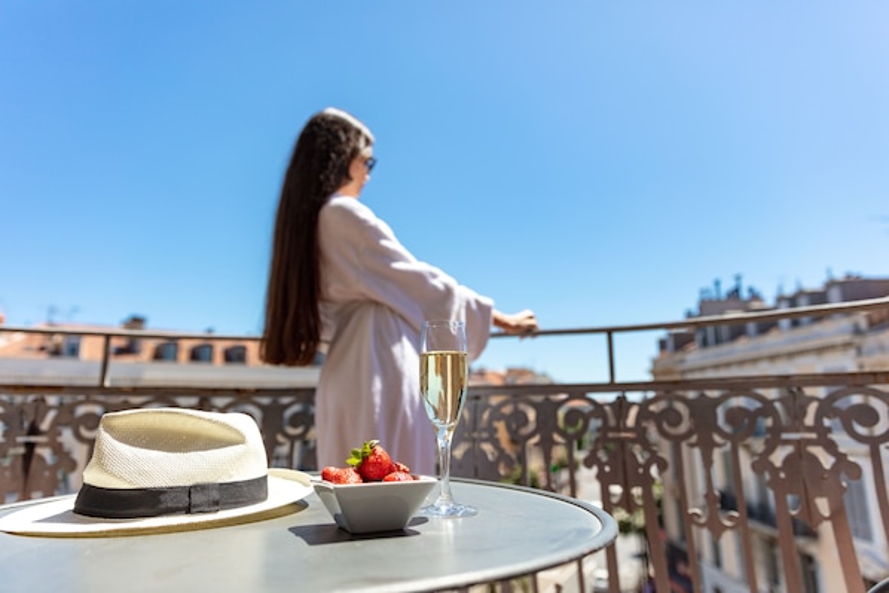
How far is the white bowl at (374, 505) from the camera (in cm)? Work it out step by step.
Edges: (312, 486), (436, 484)
Real size: about 13.0 cm
Size in the image = sqrt((436 - 312)^2 + (486 - 484)^2) = 124 px
Focal length: about 520 px
Distance = focal length * real size / size in the image = 520 * 13.0 / 124 = 54.5 cm
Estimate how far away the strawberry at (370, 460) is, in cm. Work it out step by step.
Edges: (355, 447), (381, 481)
Real size: about 4.8 cm
Size in the image = sqrt((381 - 355)^2 + (481 - 447)^2) = 43 px
Distance = focal length * real size / size in the image = 520 * 4.8 / 43 = 58.0 cm
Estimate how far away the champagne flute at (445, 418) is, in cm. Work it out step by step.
Edges: (445, 320), (449, 518)
Real size: about 29.7 cm
Size in the image = sqrt((449 - 445)^2 + (518 - 320)^2) = 198 px
Distance = focal length * real size / size in the image = 520 * 29.7 / 198 = 78.0 cm
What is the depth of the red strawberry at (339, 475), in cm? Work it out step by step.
Edges: (320, 476), (361, 476)
Real size: about 4.5 cm
Size in the image = 361 - 320 = 41 px
Distance = focal length * real size / size in the image = 520 * 4.5 / 41 = 57.1 cm
